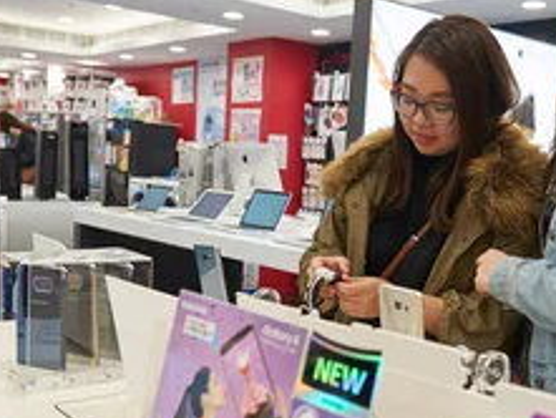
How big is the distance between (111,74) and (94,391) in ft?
44.6

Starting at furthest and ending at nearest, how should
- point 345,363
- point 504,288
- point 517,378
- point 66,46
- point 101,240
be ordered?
point 66,46 → point 101,240 → point 517,378 → point 504,288 → point 345,363

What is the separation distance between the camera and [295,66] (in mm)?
9532

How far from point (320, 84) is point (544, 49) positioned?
14.9 ft

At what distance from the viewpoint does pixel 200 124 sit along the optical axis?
40.0 ft

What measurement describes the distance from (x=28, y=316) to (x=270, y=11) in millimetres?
6506

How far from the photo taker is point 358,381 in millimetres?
708

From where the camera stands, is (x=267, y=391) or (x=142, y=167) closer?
(x=267, y=391)

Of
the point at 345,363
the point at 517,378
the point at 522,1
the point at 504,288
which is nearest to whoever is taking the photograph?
the point at 345,363

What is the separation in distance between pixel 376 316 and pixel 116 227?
3.52 meters

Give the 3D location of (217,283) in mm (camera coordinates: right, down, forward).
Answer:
(-119, 148, 1493)

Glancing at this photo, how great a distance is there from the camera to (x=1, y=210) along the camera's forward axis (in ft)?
17.1

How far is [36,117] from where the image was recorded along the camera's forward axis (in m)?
11.4

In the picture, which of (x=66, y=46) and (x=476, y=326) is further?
(x=66, y=46)

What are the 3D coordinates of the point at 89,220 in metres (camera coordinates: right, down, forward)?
(-1.26, 0.08, 5.08)

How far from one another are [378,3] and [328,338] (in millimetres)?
2961

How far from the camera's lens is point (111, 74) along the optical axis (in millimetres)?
14482

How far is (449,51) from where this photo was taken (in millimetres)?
1449

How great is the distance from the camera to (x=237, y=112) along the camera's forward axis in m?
10.0

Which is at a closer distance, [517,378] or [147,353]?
[147,353]

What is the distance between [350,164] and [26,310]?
2.44ft

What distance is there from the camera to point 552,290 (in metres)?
1.07

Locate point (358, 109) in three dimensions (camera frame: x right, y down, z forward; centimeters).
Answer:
(38, -46, 350)
